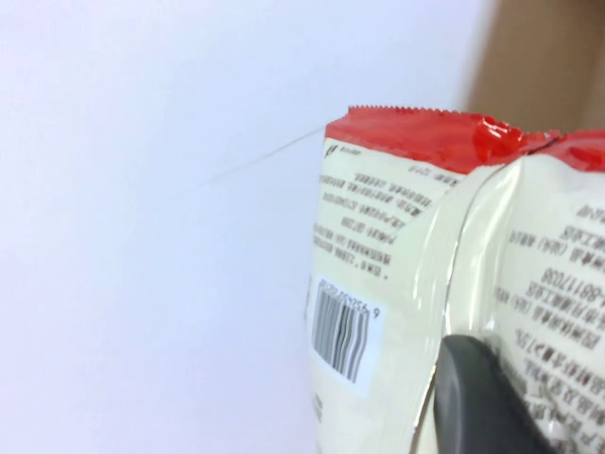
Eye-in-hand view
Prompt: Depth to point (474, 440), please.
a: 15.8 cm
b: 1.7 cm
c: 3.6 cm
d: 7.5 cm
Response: d

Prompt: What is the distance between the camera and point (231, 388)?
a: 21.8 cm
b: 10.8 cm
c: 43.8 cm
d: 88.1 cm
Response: c

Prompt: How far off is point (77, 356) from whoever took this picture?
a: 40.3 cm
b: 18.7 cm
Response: a

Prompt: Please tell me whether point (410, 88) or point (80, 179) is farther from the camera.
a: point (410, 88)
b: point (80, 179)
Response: a

